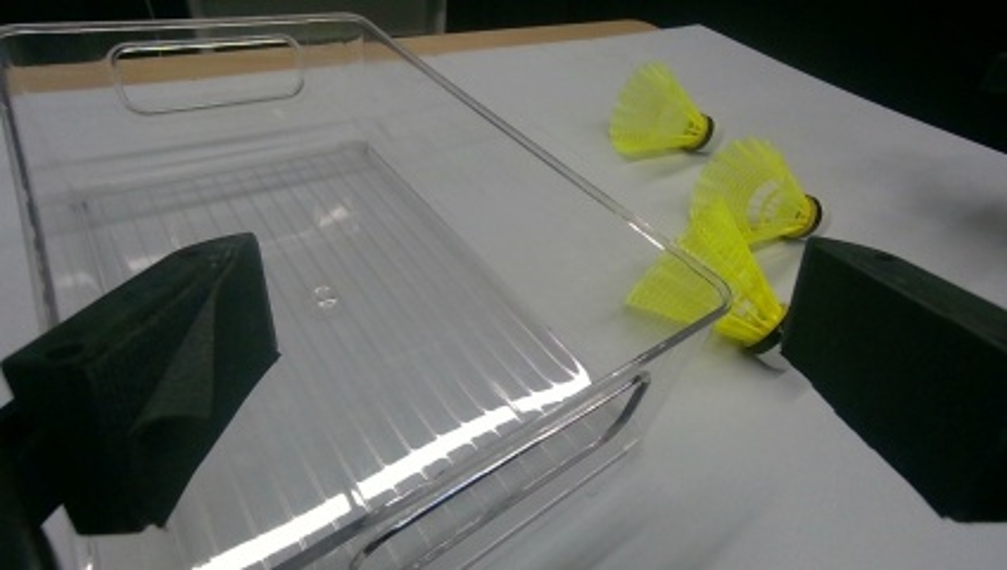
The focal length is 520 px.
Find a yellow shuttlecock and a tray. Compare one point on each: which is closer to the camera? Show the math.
Yellow shuttlecock: pixel (659, 124), depth ≈ 37.3 cm
Tray: pixel (459, 390), depth ≈ 20.4 cm
Compare the depths: 20.4 < 37.3
Closer to the camera: tray
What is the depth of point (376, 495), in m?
0.169
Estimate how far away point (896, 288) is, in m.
0.069
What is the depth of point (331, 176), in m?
0.303
